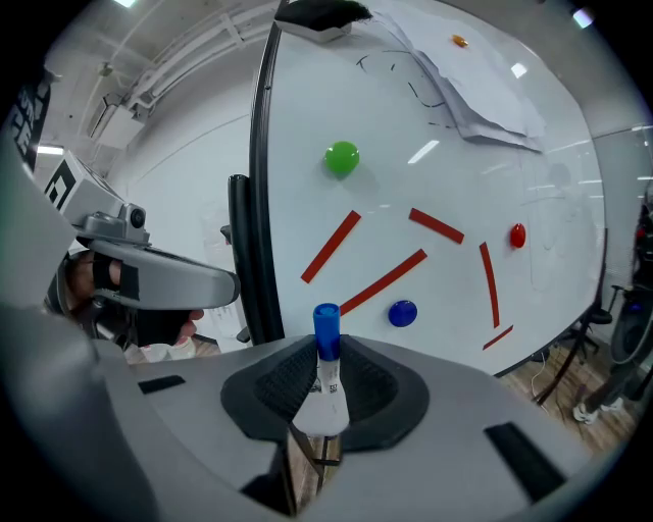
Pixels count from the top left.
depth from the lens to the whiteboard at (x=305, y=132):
12.2 cm
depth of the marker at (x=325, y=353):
10.2 cm
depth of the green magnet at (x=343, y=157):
11.5 cm
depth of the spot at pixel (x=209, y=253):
90.5 cm
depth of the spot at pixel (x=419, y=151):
11.5 cm
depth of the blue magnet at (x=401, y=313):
13.7 cm
